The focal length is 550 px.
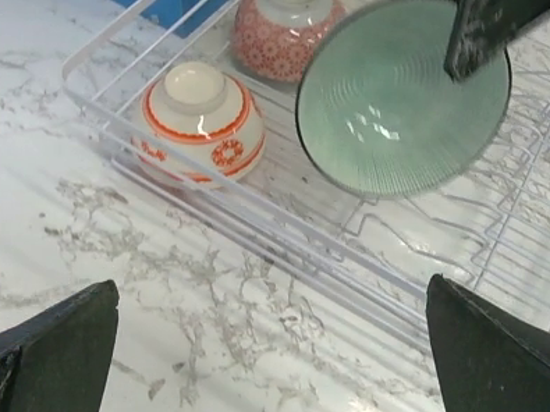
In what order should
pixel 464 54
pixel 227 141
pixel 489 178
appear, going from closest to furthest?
pixel 464 54
pixel 227 141
pixel 489 178

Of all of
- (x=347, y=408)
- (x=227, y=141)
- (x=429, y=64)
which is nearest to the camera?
(x=429, y=64)

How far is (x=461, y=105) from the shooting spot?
0.939 feet

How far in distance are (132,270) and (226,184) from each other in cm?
9.9

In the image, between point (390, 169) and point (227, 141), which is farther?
point (227, 141)

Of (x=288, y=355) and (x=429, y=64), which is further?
(x=288, y=355)

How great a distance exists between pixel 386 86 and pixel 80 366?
21.8cm

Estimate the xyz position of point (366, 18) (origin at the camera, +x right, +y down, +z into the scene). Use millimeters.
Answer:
(44, -90, 266)

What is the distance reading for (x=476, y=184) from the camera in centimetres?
48.9

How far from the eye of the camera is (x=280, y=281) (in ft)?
1.39

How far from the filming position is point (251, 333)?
0.40 metres

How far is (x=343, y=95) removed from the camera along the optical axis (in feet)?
0.94

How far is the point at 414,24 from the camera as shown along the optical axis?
268 mm

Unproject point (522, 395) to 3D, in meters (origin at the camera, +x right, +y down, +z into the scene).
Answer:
(0.042, 0.032, 0.090)

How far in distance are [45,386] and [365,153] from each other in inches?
9.07

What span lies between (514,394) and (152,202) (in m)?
0.39

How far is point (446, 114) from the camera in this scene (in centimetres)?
29.1

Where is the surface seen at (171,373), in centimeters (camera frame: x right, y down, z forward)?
(-7.2, 11.8, 38.0)

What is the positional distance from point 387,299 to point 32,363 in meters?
0.35

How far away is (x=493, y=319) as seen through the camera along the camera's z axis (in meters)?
0.11

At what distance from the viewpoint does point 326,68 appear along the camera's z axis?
275mm

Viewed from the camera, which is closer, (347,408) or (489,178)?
(347,408)

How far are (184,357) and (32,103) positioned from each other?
0.909 feet
